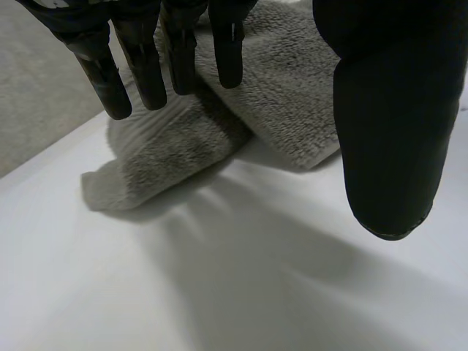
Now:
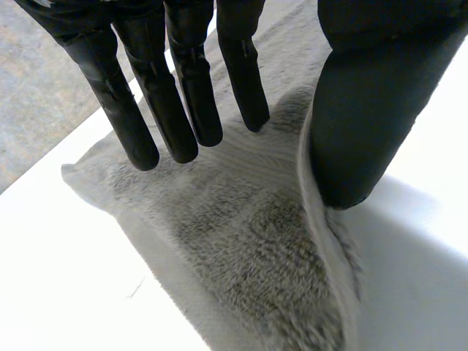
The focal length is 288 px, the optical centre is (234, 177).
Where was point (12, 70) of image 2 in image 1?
out of view
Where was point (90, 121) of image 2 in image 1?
[3, 183]
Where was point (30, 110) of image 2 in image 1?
out of view
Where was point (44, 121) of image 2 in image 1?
out of view
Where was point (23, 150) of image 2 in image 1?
out of view
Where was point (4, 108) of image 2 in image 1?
out of view
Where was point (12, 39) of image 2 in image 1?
out of view
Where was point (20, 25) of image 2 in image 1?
out of view
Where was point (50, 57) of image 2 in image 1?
out of view
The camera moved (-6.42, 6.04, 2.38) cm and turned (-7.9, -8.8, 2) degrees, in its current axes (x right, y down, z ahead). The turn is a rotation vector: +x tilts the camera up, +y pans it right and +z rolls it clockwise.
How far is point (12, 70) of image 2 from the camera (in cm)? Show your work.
In image 1: out of view, so can't triangulate
Depth by eye ~ 54.3 cm
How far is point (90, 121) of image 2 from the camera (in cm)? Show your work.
In image 1: (3, 183)
Lens distortion: small
Corrected for the turn = (3, 183) rotated by (7.9, 8.8, -2) degrees = (67, 151)
Shift in y = 151 - 121 = 30 px
Pixels from centre = 151 - 177 = -26 px
Depth = (focal length * move down - pixels from centre * move ahead) / shift = (288 * 6.04 - (-26) * 2.38) / 30 = (1739.52 - (-61.88)) / 30 = 1801.4 / 30 = 60.0 cm
